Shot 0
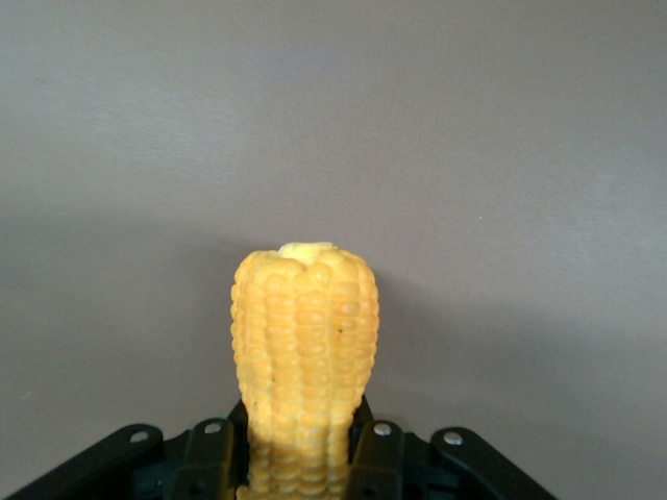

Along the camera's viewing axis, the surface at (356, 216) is 16.9 cm out.
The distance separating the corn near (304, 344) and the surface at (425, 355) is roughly 7.5 cm.
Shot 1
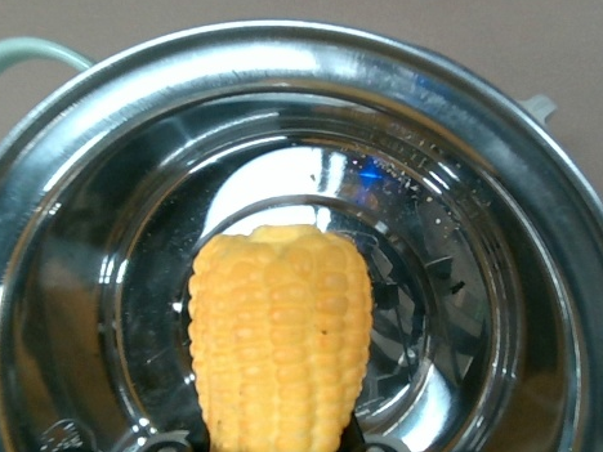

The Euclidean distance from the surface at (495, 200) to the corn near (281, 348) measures 9.4 cm.
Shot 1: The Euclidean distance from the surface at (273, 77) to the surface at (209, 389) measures 9.4 cm.
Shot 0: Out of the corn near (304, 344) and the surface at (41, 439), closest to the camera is the corn near (304, 344).
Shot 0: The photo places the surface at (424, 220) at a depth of 16.9 cm.
